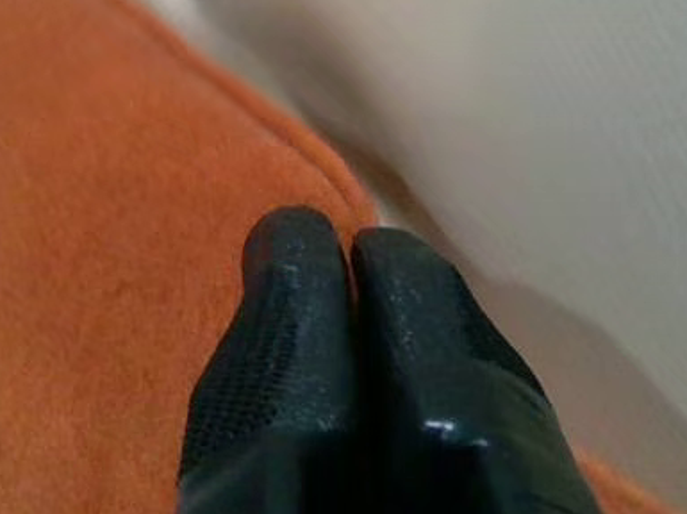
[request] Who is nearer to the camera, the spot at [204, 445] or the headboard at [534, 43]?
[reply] the spot at [204, 445]
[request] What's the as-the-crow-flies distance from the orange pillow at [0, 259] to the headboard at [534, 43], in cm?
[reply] 11.2 centimetres
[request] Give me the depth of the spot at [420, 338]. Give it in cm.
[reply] Somewhere near 7.0 centimetres.
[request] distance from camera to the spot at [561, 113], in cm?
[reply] Maybe 14.5 centimetres.
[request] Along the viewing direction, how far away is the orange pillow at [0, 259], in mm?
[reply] The orange pillow at [0, 259] sits about 137 millimetres away.
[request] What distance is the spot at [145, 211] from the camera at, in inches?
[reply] Its depth is about 4.9 inches.
